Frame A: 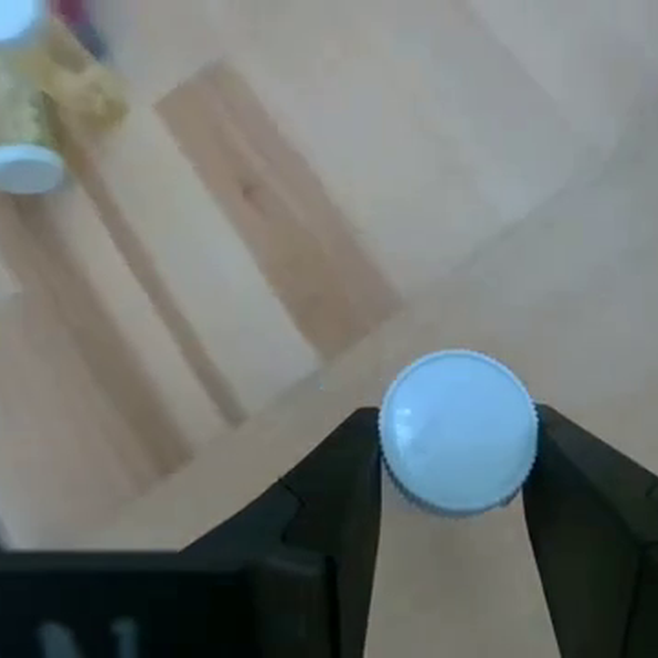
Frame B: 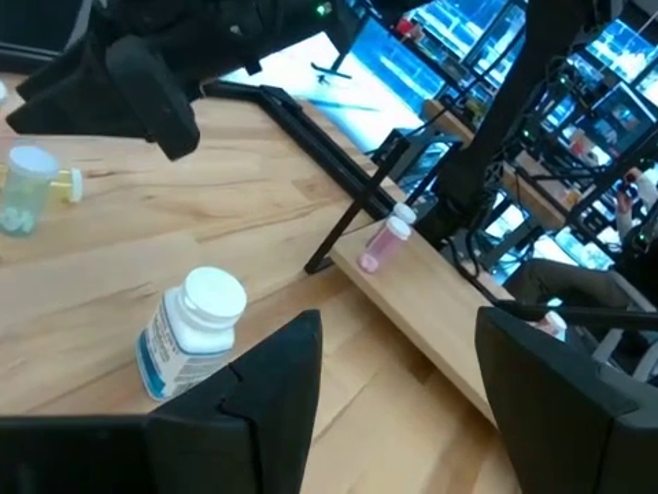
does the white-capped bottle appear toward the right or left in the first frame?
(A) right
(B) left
A
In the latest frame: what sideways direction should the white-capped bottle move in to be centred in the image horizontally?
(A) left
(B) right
B
